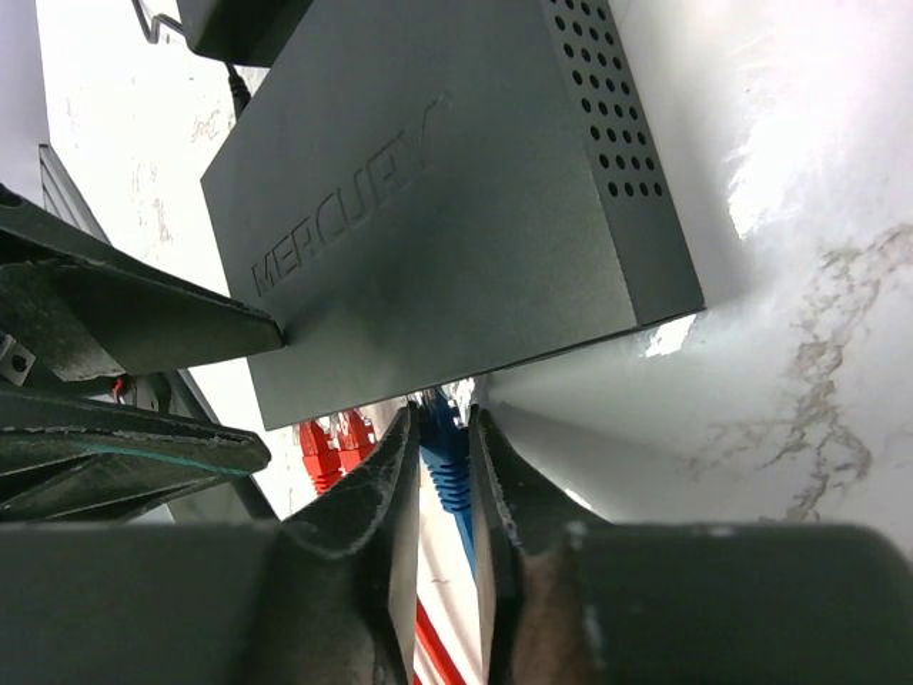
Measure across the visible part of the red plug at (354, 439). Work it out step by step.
Actual size: about 1.1 cm
Endpoints: (339, 442), (373, 437)
Size in pixels = sqrt((373 - 339)^2 + (442 - 437)^2) = 34 px
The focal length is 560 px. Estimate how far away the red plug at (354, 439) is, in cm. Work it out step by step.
Depth = focal length * actual size / size in pixels = 560 * 1.1 / 34 = 18.1 cm
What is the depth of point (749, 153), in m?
0.094
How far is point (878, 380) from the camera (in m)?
0.086
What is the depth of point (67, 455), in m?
0.129
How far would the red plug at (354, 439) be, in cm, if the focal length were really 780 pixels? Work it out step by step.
Depth = focal length * actual size / size in pixels = 780 * 1.1 / 34 = 25.2 cm
